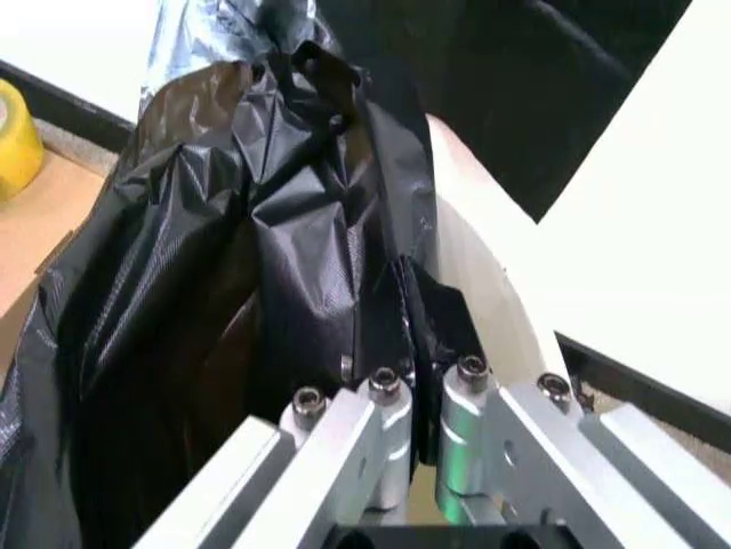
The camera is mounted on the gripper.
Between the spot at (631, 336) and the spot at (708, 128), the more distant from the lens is the spot at (631, 336).
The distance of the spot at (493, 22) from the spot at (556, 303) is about 300 millimeters.
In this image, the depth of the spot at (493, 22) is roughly 311 millimeters.
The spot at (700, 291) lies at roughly 425 millimeters from the camera.
